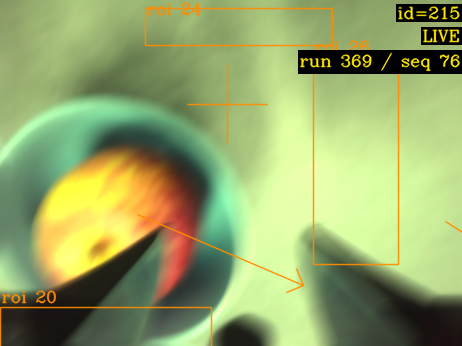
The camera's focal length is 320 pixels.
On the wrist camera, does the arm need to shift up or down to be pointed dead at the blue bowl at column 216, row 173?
Up.
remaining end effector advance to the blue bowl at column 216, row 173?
36 millimetres.
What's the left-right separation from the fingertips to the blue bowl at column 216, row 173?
Left by 10 millimetres.
